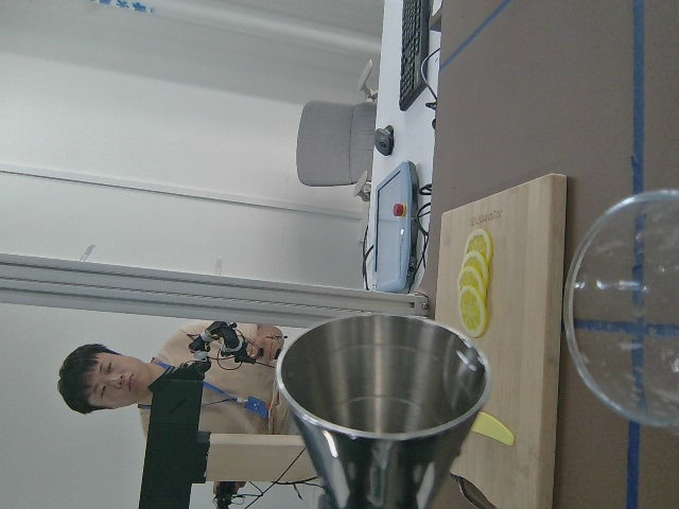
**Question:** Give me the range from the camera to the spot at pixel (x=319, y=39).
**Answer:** Roughly 2.50 m.

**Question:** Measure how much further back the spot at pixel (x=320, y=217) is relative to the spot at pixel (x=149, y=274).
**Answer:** The spot at pixel (x=320, y=217) is 2.10 m farther back.

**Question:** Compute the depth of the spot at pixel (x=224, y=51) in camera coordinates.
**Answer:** Approximately 2.71 m.

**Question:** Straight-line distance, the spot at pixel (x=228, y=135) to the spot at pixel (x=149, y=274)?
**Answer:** Roughly 2.17 m.

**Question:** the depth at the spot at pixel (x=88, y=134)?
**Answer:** I'd say 2.50 m.

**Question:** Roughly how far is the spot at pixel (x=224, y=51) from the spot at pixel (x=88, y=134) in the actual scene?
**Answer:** It's about 0.84 m.

